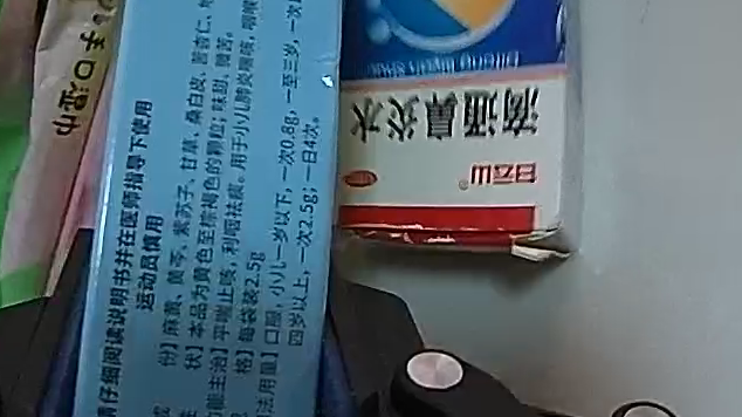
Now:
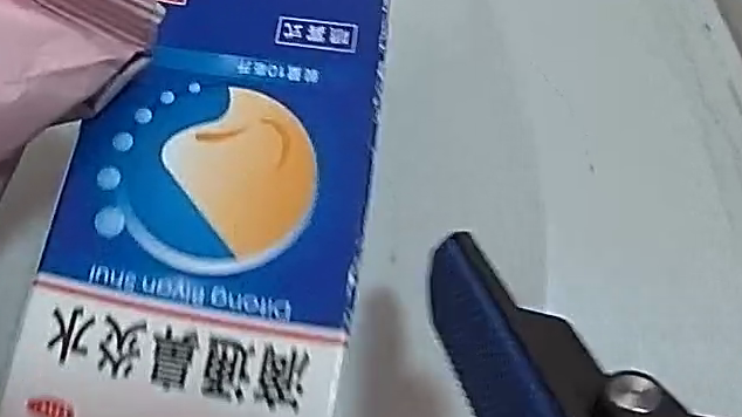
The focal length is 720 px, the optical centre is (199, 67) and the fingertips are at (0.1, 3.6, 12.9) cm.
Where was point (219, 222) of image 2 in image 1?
[454, 9]
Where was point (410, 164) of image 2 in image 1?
out of view
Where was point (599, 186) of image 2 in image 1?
out of view
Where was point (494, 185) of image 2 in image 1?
out of view
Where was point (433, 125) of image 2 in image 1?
out of view
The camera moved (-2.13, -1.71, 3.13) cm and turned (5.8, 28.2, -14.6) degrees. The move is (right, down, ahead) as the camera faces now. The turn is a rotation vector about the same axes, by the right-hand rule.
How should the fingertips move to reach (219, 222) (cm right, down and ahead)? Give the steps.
Match in image 1: (454, 9)
Lens distortion: too large to triangulate
Depth by eye ≈ 11.1 cm
Right of the camera = (x − centre x) × depth ÷ focal length = (219 − 199) × 11.1 ÷ 720 = 0.3 cm
Down from the camera = (y − centre y) × depth ÷ focal length = (222 − 67) × 11.1 ÷ 720 = 2.4 cm
From the fingertips = (right, down, depth) − fingertips = (0.3, 2.4, 11.1) − (0.1, 3.6, 12.9) = (0.2, -1.2, -1.8) cm
Between the fingers? maybe
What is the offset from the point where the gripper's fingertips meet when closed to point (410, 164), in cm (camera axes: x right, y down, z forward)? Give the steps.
Match in image 1: out of view, so can't triangulate
Depth by eye ≈ 14.6 cm
Right of the camera = (x − centre x) × depth ÷ focal length = (410 − 199) × 14.6 ÷ 720 = 4.3 cm
Down from the camera = (y − centre y) × depth ÷ focal length = (164 − 67) × 14.6 ÷ 720 = 2.0 cm
From the fingertips = (right, down, depth) − fingertips = (4.3, 2.0, 14.6) − (0.1, 3.6, 12.9) = (4.2, -1.6, 1.7) cm
Between the fingers? no
